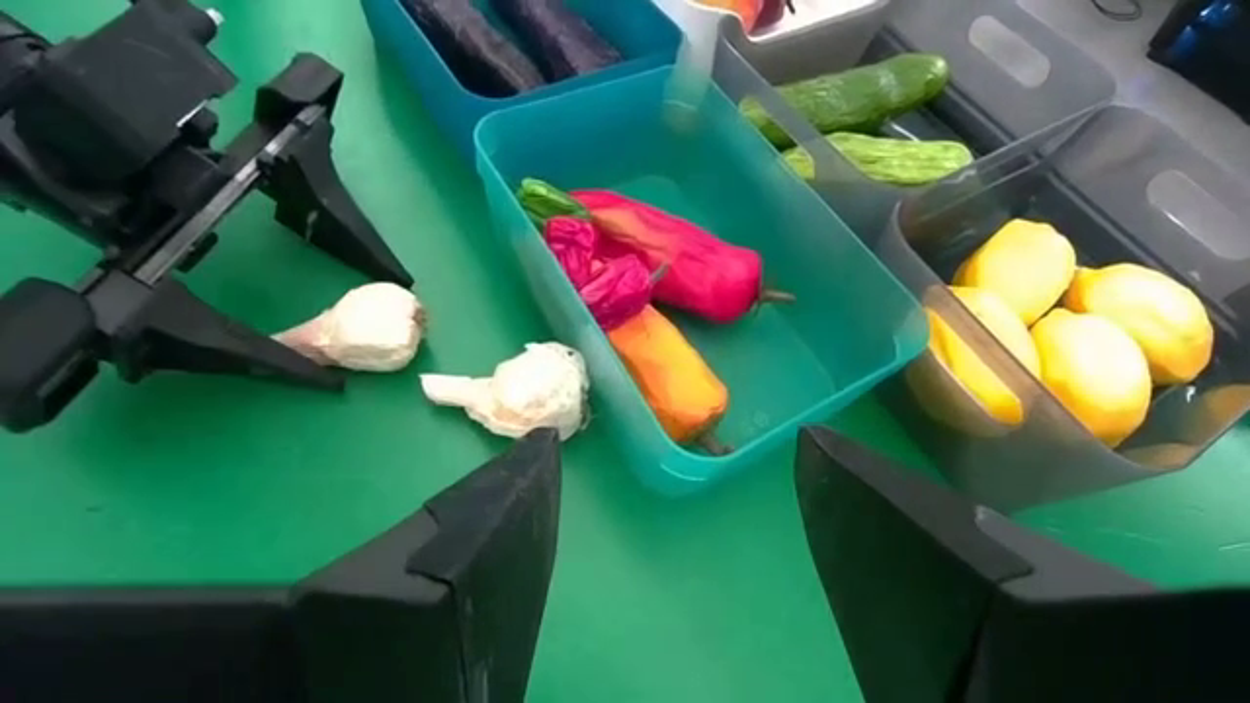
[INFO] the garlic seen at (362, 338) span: 5.7 cm
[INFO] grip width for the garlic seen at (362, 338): 3.2 cm
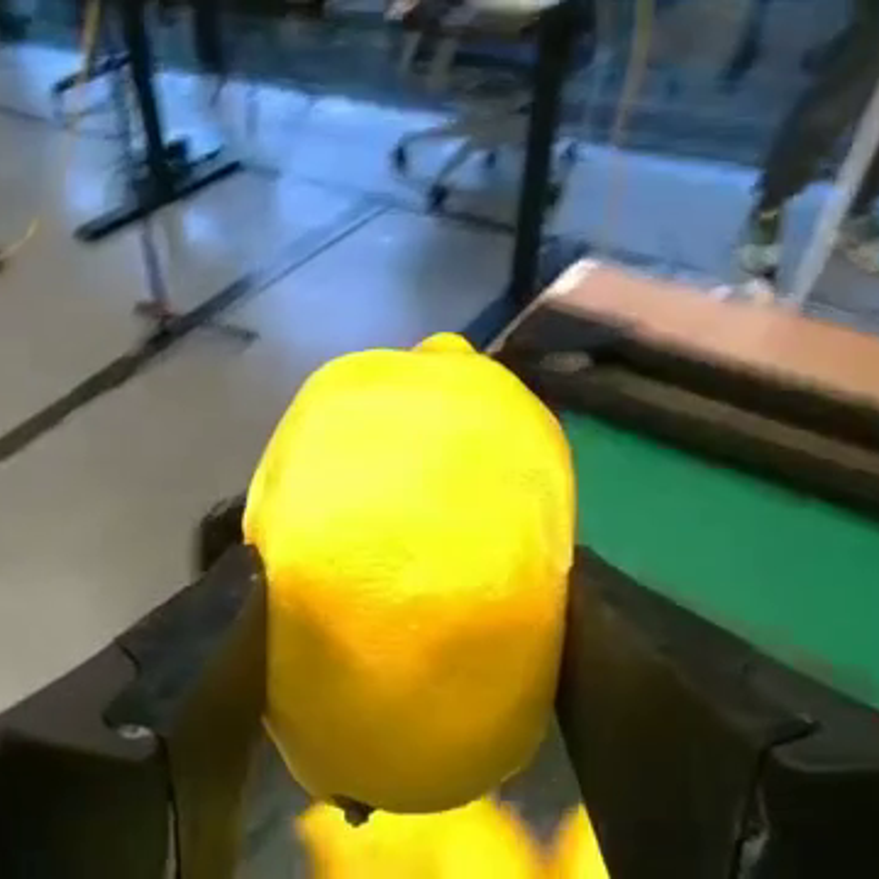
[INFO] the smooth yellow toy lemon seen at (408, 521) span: 6.1 cm
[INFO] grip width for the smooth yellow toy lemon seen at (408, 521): 3.6 cm
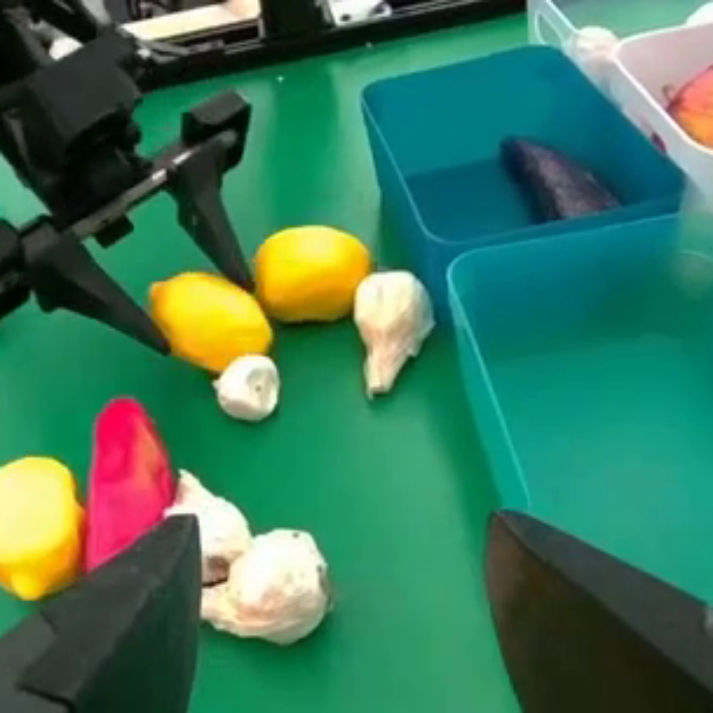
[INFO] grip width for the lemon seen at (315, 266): 6.0 cm
